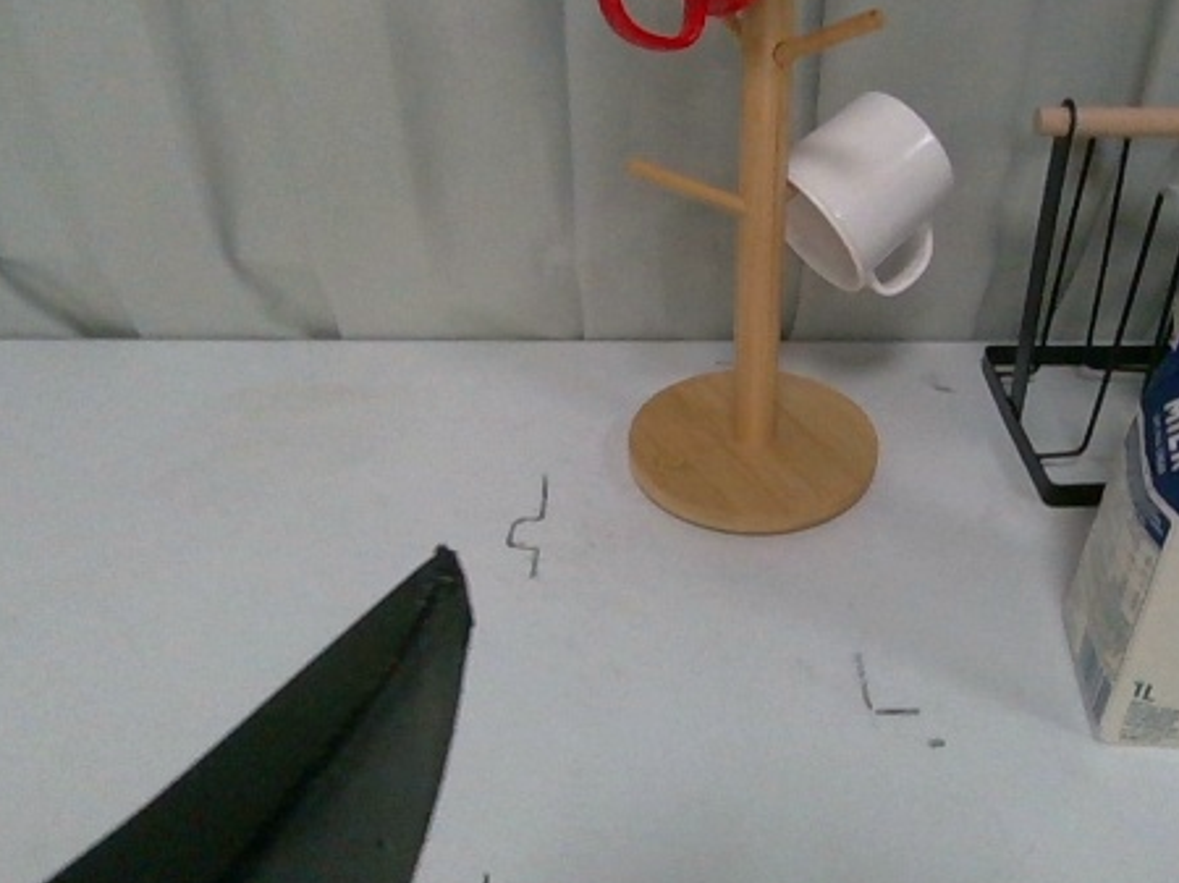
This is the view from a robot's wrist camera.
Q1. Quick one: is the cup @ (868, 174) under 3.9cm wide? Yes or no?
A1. no

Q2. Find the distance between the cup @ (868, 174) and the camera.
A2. 0.463m

